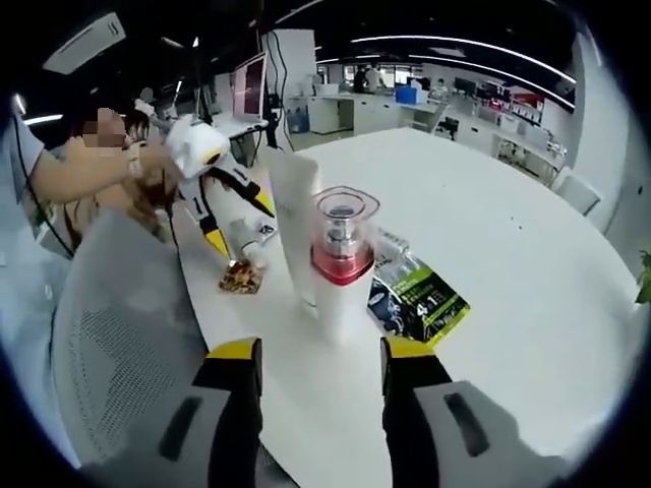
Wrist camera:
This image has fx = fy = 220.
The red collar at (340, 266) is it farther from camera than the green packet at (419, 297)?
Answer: no
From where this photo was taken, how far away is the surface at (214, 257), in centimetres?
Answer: 33.2 cm
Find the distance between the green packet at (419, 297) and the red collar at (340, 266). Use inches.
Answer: 6.5 in
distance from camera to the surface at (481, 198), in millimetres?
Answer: 420 mm
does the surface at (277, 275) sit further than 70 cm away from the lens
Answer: no
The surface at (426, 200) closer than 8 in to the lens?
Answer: no
